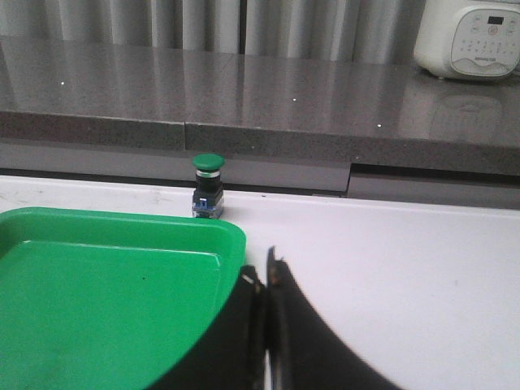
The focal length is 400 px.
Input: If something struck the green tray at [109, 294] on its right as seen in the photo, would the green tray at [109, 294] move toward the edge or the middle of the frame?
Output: The edge.
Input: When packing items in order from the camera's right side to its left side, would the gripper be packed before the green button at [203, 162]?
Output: Yes.
